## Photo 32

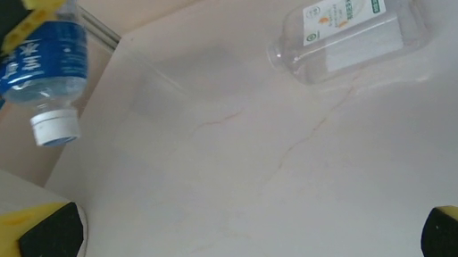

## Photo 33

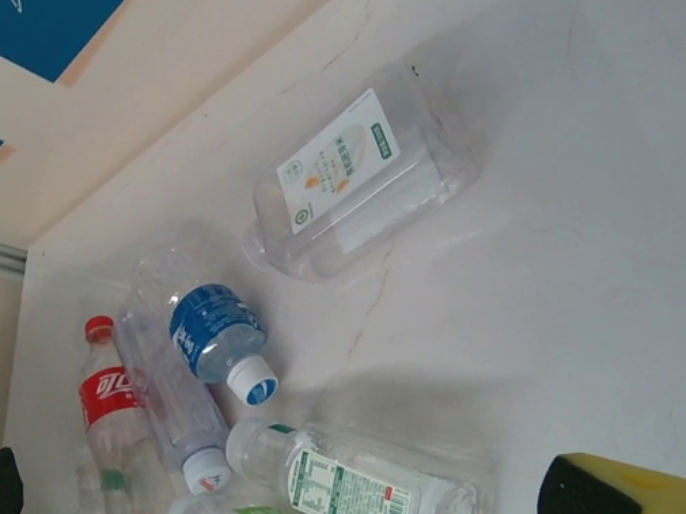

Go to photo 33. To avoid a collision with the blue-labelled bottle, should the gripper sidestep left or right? right
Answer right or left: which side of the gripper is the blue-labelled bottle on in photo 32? left
